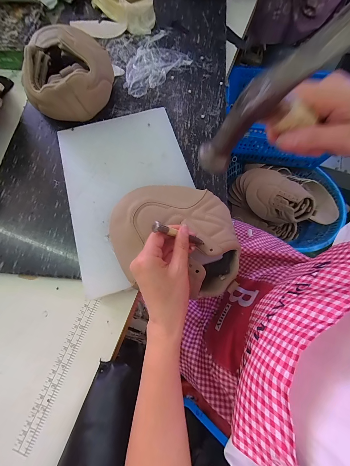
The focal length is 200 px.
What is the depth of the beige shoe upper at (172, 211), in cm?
30.6
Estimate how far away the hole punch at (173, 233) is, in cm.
26.1
